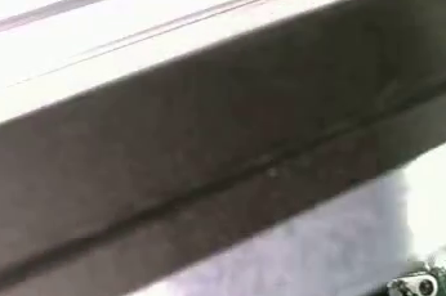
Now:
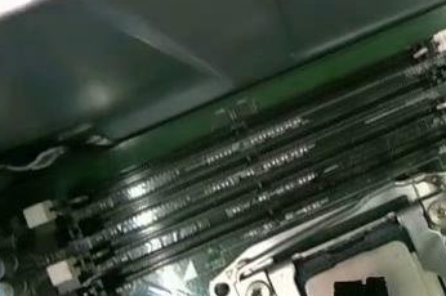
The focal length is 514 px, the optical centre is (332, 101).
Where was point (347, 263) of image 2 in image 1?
out of view
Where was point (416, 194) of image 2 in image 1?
out of view
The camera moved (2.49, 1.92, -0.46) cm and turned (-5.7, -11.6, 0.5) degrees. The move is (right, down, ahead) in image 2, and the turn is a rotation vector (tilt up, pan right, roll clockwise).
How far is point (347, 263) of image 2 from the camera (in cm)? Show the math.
Match in image 1: out of view, so can't triangulate
Estimated depth ≈ 17.6 cm
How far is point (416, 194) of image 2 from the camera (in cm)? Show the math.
Match in image 1: out of view, so can't triangulate
Estimated depth ≈ 18.3 cm
